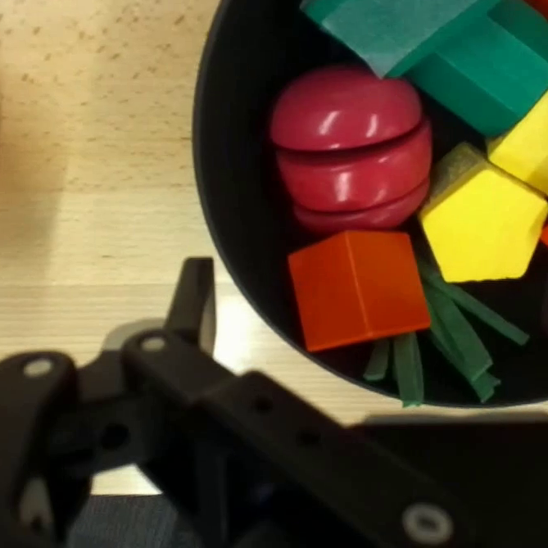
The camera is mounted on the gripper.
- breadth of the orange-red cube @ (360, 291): 41 mm.
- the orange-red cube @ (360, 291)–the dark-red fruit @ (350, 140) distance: 47 mm.
